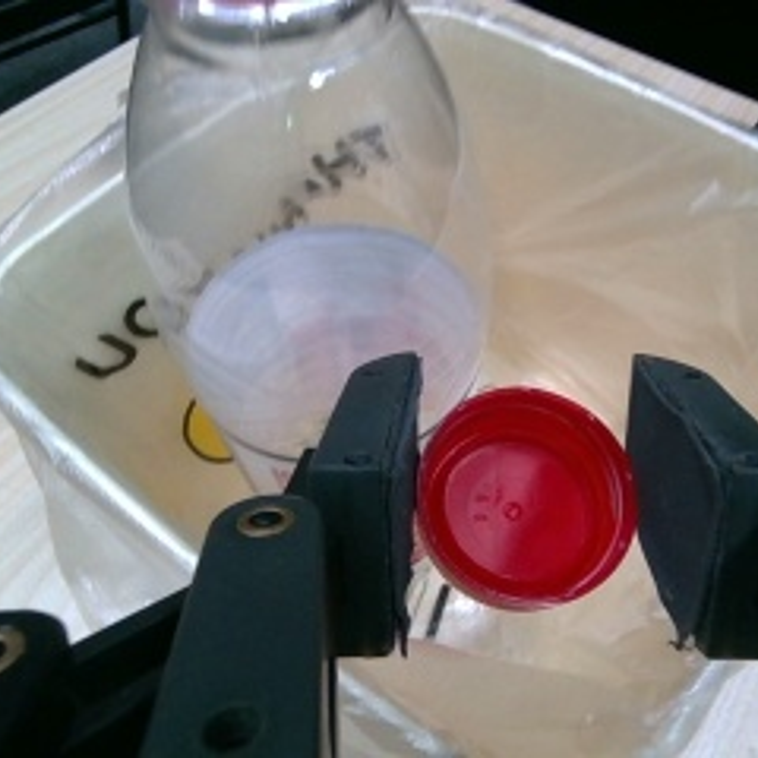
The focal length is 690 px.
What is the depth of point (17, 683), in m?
0.053
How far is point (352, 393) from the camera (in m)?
0.105
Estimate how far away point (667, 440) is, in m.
0.090
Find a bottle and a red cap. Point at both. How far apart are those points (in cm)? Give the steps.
Bottle: at (307, 206), depth ≈ 9.6 cm
Red cap: at (525, 510), depth ≈ 9.9 cm
Difference in the image plane ≈ 5.3 cm
Depth difference = 9.9 - 9.6 = 0.3 cm
Total distance = sqrt(difference in the image plane^2 + depth difference^2) = sqrt(5.3^2 + 0.3^2) = 5.3 cm
